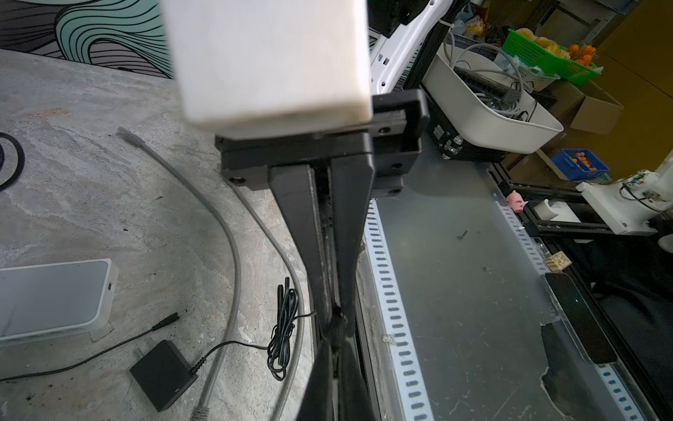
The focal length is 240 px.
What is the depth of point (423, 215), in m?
0.480
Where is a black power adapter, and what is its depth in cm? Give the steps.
Pixel: (162, 373)
Opposite edges: (148, 353), (179, 396)
Span in pixels = √((179 - 148)² + (396 - 353)²) = 53 px
Physical span ≈ 5.2 cm
Depth = focal length × physical span / span in pixels = 240 × 5.2 / 53 = 23.5 cm
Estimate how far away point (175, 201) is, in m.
0.359
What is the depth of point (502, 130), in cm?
50.2
